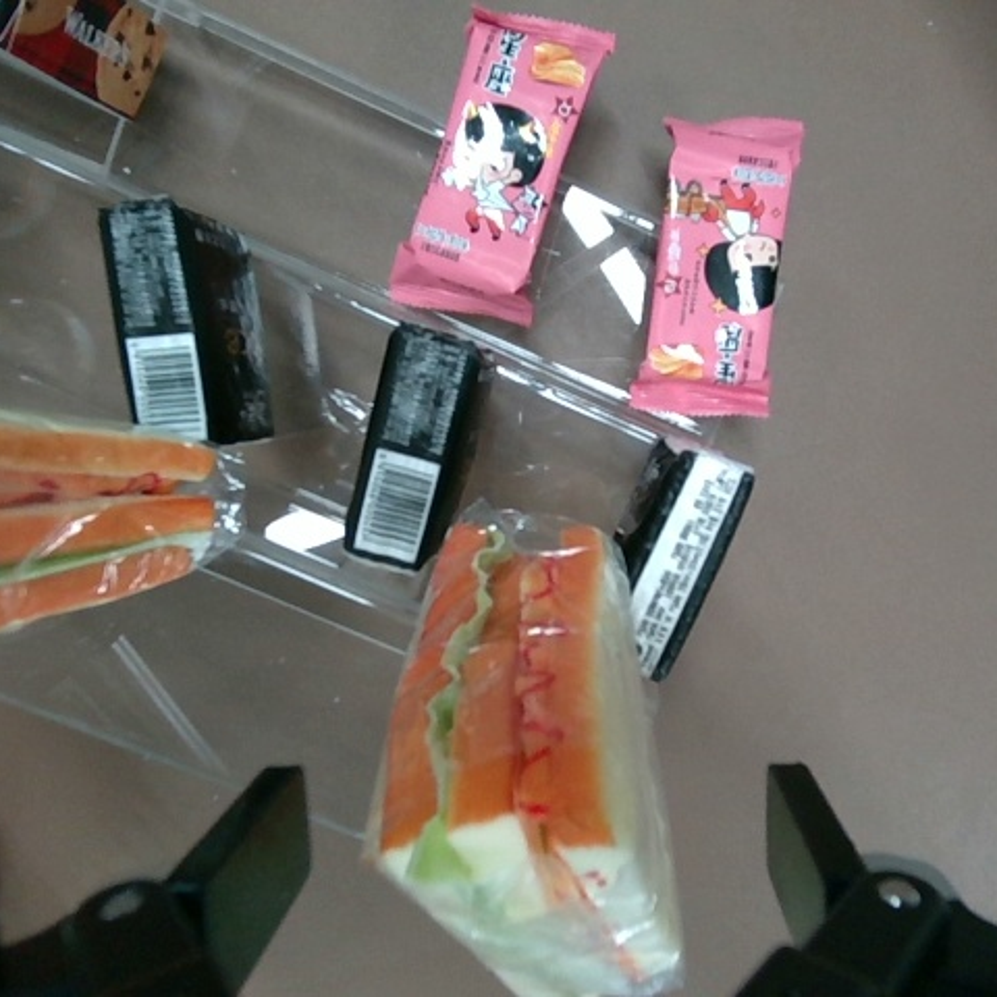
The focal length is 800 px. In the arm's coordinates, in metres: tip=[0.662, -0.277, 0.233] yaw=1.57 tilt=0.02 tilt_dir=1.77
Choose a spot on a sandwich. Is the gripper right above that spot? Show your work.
Sandwich: at (512, 725)
Spot straight below the gripper: (544, 774)
Offset right in the picture ~ -0.007 m
Offset up in the picture ~ 0.006 m
Picture right, in the arm's axes = (cos(yaw), sin(yaw)) = (cos(1.57), sin(1.57)) = (0.001, 1.000)
Picture up, in the arm's axes = (-sin(yaw), cos(yaw)) = (-1.000, 0.001)
Move = offset right * picture right + offset up * picture up = -0.007 * (0.001, 1.000) + 0.006 * (-1.000, 0.001) = (-0.006, -0.007) m
New position = tip + move = (0.662, -0.277) + (-0.006, -0.007) = (0.656, -0.284) m
Length of the move = sqrt((-0.006)**2 + (-0.007)**2) = 0.009 m
Lined up (within 0.02 m)? 0.009 < 0.02, so yes
